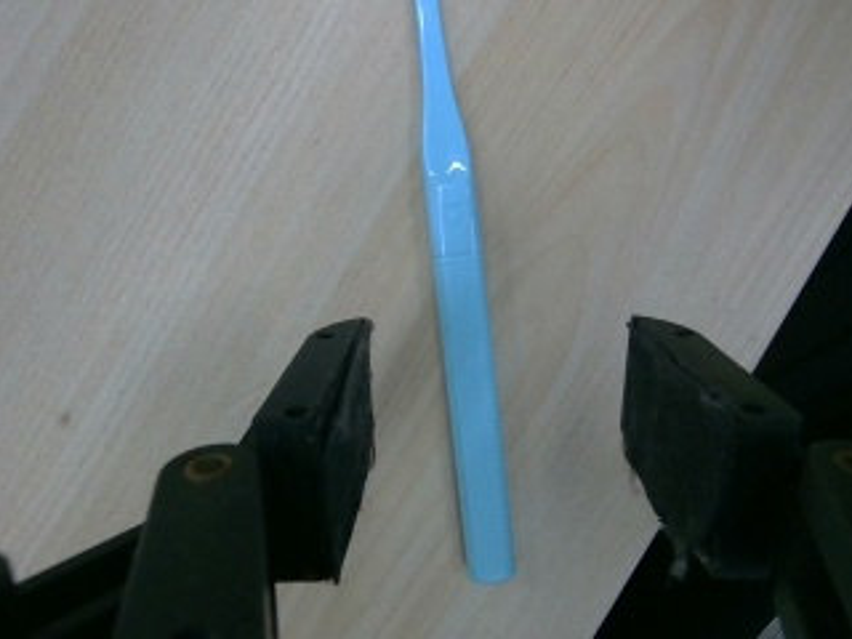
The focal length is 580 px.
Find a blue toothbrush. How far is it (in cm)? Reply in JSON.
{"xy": [464, 331], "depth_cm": 14.2}
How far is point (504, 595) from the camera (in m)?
0.158
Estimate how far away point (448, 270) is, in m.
0.141
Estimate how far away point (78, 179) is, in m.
0.135
